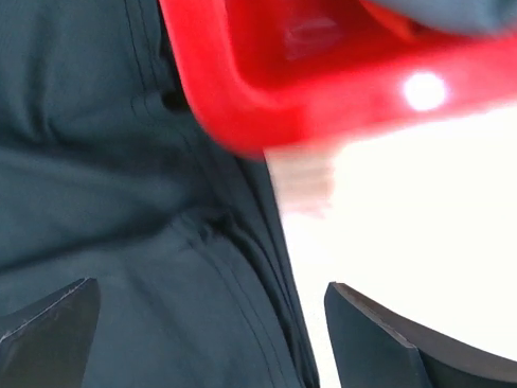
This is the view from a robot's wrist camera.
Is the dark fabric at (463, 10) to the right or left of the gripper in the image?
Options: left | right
right
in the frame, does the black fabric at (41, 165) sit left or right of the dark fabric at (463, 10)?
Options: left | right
left
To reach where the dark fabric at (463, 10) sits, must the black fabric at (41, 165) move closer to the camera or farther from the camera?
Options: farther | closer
closer
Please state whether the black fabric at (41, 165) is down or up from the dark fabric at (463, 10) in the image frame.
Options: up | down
down
